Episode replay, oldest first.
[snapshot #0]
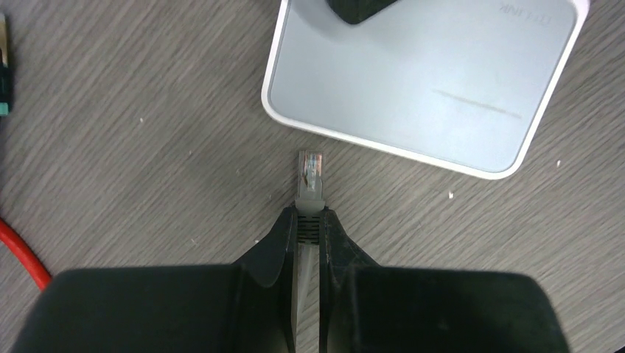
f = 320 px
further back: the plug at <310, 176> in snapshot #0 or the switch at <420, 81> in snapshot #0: The plug.
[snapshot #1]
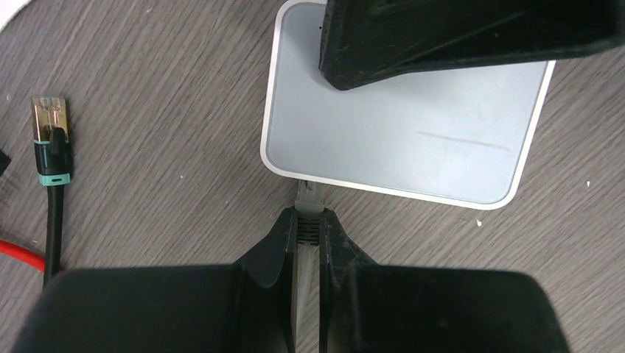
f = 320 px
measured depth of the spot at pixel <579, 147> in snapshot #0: 14 centimetres.
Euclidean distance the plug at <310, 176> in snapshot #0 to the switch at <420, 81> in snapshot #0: 6 centimetres.
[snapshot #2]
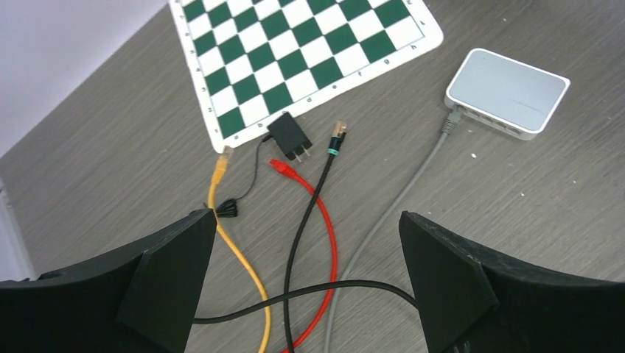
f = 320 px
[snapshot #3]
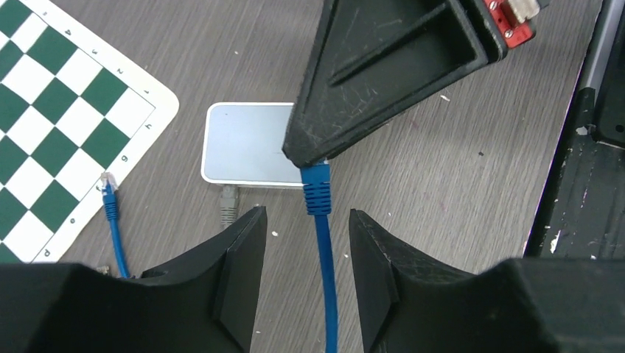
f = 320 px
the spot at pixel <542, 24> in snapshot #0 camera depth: 11 centimetres.
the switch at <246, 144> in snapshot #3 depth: 26 centimetres.
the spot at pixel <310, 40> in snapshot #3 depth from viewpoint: 29 centimetres.
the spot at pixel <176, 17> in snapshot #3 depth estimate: 31 centimetres.
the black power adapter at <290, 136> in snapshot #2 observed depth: 39 centimetres.
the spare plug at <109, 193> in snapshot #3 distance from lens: 28 centimetres.
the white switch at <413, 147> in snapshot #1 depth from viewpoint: 13 centimetres.
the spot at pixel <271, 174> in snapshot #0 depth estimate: 15 centimetres.
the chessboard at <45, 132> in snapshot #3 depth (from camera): 31 centimetres.
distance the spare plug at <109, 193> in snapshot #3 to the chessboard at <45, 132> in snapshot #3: 10 centimetres.
